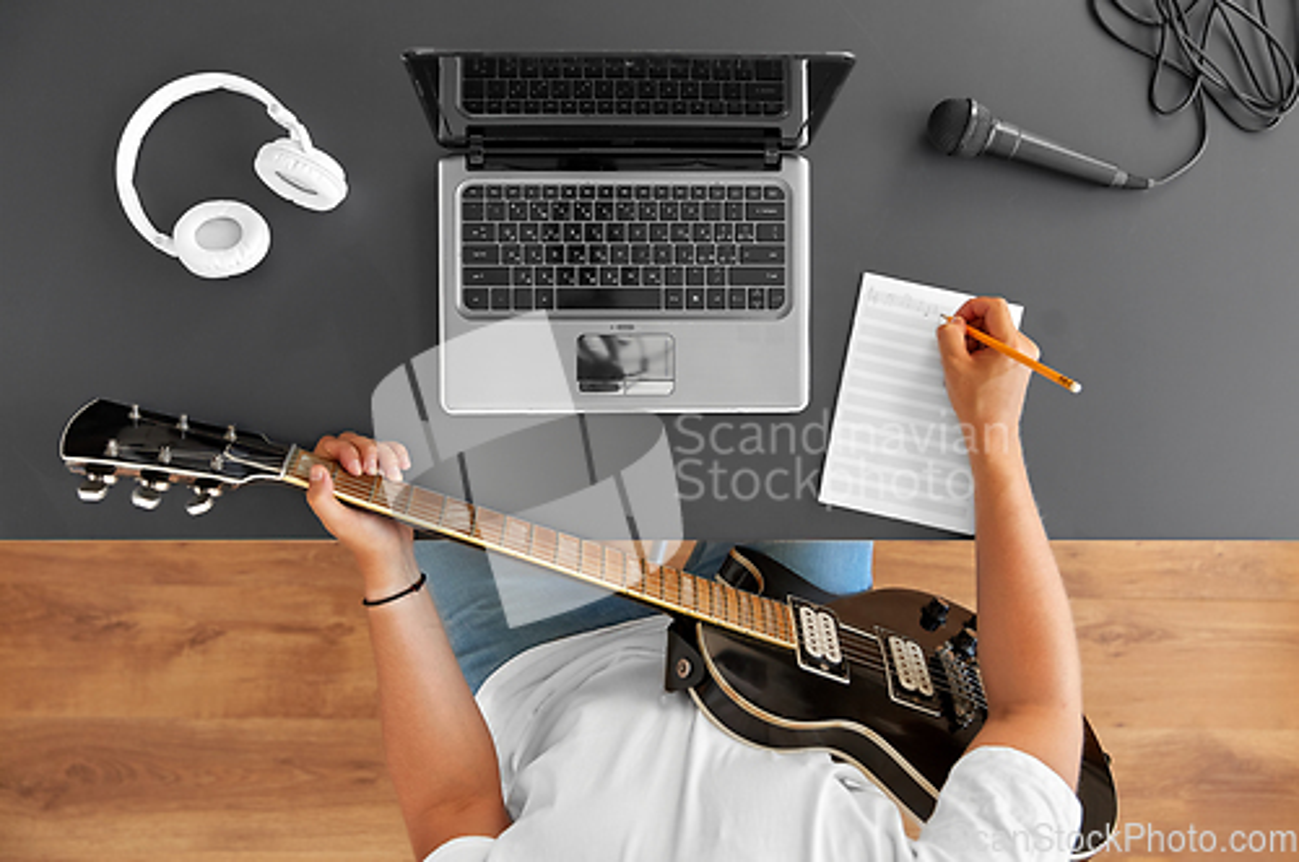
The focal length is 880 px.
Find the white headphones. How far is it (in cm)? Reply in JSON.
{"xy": [229, 219], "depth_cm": 77.9}
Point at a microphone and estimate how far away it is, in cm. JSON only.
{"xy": [1017, 144], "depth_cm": 80.9}
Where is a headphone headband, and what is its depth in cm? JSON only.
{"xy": [157, 110], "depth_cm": 77.8}
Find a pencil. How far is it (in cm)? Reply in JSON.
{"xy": [1022, 359], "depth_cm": 76.5}
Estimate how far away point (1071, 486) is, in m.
0.830
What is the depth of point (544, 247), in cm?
79.6
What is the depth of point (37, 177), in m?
0.802
